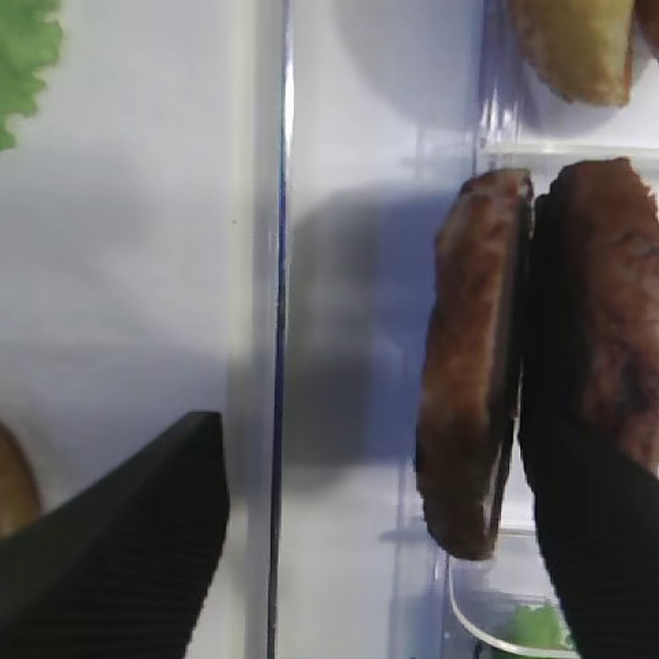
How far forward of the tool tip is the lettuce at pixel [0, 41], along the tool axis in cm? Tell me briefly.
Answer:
10.7cm.
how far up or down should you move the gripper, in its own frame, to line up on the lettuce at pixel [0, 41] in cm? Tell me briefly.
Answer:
Move 6.8cm up.
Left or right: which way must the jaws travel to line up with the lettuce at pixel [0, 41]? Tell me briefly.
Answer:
Left, as far as I can tell.
